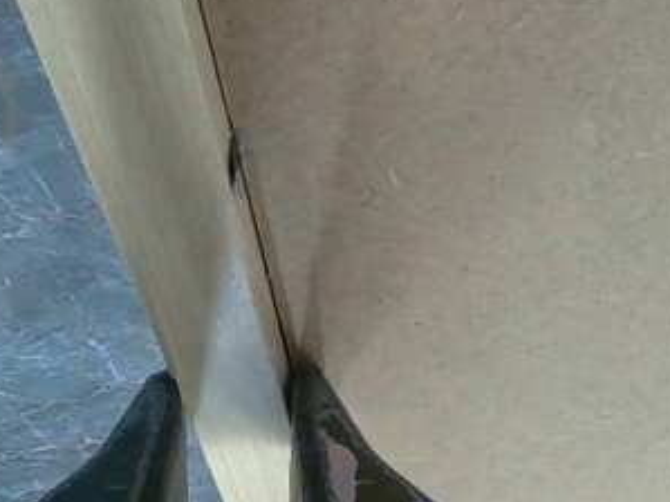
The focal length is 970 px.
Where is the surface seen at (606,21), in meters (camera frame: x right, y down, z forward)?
(0.029, -0.025, 0.107)

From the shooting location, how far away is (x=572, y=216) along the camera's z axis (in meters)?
0.131

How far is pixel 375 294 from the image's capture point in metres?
0.143

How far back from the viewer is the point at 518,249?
13.5 cm

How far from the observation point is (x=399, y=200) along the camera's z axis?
128 millimetres

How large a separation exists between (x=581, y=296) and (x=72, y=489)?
0.080 meters

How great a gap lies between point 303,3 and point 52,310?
0.226ft

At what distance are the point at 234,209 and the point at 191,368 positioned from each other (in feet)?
0.090

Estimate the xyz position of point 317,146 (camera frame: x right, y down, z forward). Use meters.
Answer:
(-0.003, -0.013, 0.121)

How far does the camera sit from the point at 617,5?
10.6 centimetres

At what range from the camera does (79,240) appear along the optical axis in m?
0.135

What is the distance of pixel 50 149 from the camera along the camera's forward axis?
0.122 metres

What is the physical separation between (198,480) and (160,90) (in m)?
0.109

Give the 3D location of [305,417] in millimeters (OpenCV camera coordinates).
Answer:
(-4, 21, 120)

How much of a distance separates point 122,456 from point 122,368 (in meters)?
0.057

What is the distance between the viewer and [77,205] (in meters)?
0.130

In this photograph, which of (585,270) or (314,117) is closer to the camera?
(314,117)

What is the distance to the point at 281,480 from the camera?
0.163 metres
